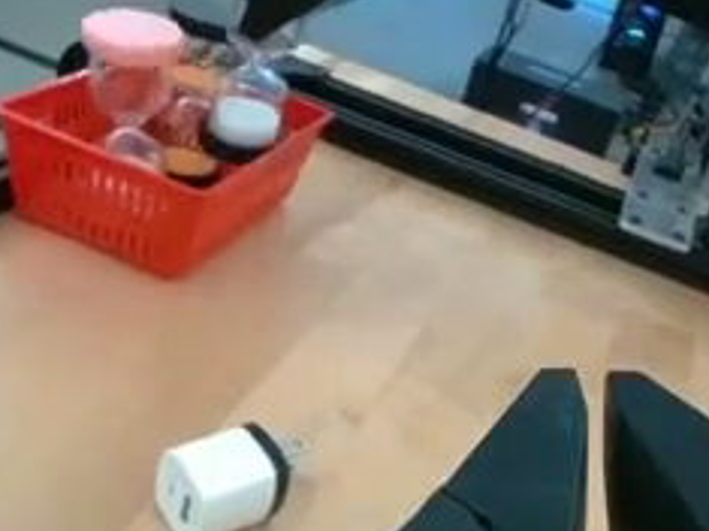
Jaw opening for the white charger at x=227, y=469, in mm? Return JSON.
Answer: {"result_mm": 33}
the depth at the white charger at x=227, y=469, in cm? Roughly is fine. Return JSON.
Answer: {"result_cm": 32}
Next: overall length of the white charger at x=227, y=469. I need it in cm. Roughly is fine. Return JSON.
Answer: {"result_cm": 5}
